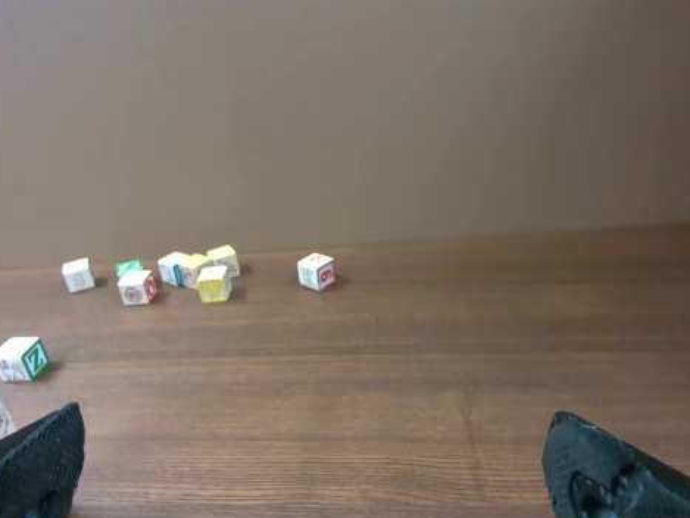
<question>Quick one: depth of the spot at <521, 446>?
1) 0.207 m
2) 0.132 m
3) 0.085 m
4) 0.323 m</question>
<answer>4)</answer>
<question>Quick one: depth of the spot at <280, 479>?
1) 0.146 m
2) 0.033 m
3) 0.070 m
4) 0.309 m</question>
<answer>4)</answer>
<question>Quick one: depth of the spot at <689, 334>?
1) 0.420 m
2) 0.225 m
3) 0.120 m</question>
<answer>1)</answer>
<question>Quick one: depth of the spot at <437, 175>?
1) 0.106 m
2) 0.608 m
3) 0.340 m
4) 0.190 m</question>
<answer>2)</answer>
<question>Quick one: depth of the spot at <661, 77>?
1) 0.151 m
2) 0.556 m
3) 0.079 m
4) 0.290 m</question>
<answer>2)</answer>
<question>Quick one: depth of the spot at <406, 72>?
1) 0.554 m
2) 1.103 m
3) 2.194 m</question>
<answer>1)</answer>
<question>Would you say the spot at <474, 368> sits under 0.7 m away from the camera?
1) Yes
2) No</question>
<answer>1)</answer>
